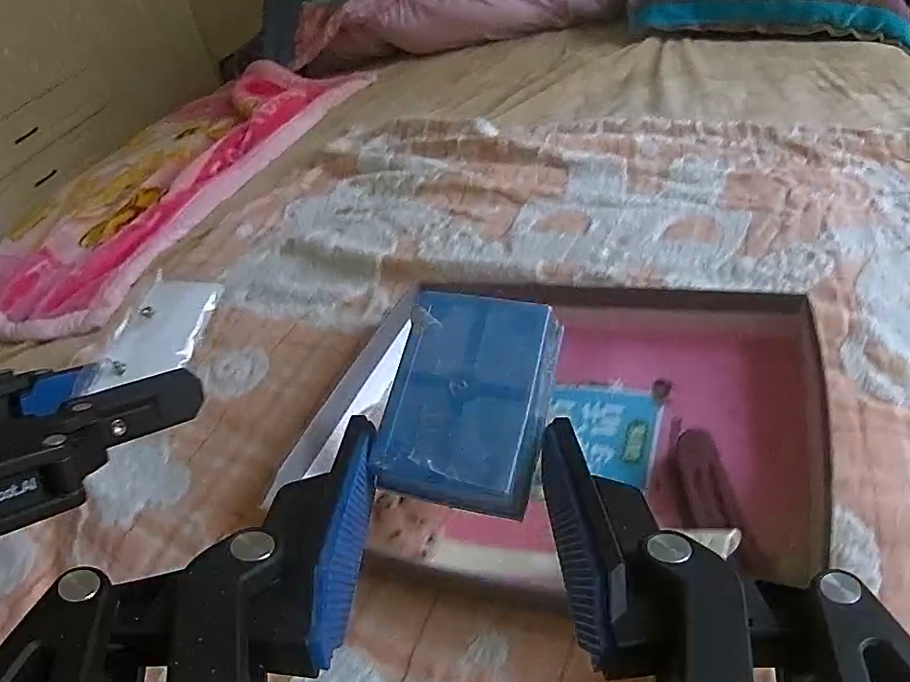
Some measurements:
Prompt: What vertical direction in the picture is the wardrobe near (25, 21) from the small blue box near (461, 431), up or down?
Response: up

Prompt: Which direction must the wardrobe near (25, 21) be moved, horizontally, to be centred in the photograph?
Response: right

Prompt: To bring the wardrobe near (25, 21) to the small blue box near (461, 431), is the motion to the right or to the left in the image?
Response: right

